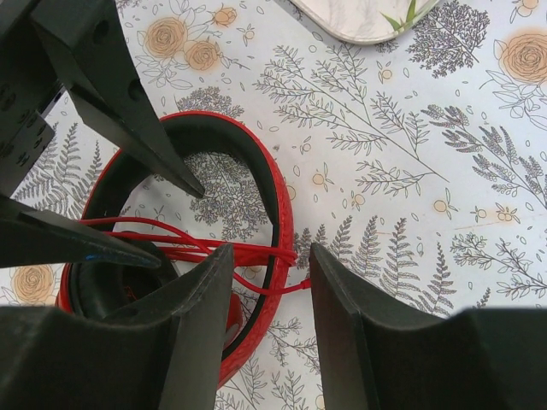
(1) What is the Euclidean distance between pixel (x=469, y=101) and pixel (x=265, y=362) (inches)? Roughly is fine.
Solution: 10
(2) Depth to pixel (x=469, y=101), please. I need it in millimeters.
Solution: 243
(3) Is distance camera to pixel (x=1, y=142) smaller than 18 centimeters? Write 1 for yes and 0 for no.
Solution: 1
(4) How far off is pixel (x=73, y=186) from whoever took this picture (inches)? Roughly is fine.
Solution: 11
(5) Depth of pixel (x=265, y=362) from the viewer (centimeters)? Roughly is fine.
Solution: 24
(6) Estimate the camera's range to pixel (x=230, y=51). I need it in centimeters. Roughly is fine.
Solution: 28
